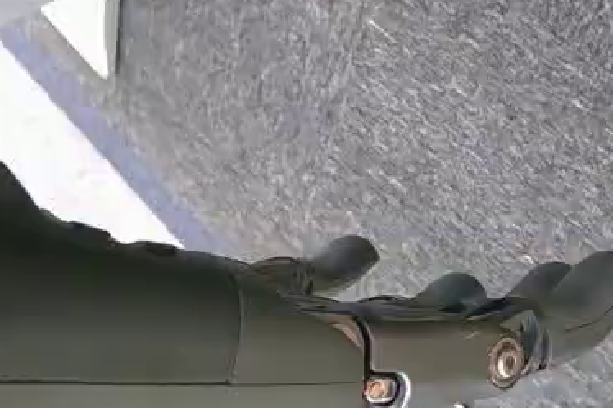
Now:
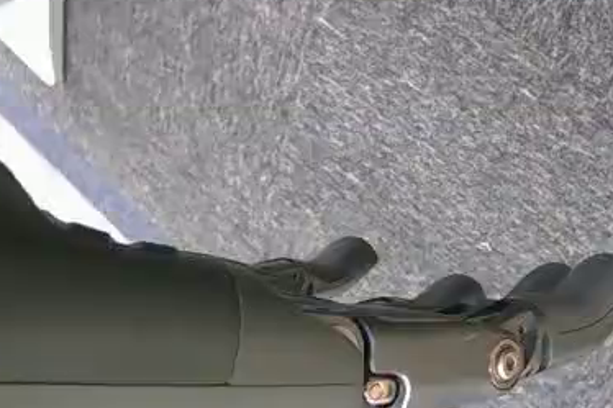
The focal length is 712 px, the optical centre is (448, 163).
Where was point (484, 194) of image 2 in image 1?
[528, 205]
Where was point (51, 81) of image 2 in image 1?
[104, 73]
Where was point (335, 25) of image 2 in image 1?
[384, 28]
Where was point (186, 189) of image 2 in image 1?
[229, 185]
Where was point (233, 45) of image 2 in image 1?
[282, 44]
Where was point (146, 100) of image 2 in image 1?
[194, 96]
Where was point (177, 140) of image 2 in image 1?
[223, 136]
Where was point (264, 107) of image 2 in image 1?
[310, 107]
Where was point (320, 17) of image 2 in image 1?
[370, 19]
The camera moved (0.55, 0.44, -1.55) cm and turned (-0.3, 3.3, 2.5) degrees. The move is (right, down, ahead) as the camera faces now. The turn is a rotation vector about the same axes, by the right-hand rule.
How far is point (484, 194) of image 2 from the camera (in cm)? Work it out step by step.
Same point in image 1: (528, 205)
Lens distortion: small
Corrected for the turn = (528, 205) rotated by (0.3, -3.3, -2.5) degrees = (488, 198)
Shift in x = 488 − 484 = 4 px, too small to triangulate
Depth ≈ 83.7 cm
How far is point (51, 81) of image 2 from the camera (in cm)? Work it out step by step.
Same point in image 1: (104, 73)
Lens distortion: small
Corrected for the turn = (104, 73) rotated by (0.3, -3.3, -2.5) degrees = (48, 83)
Shift in x = 48 − 51 = -3 px, too small to triangulate
Depth ≈ 126.1 cm
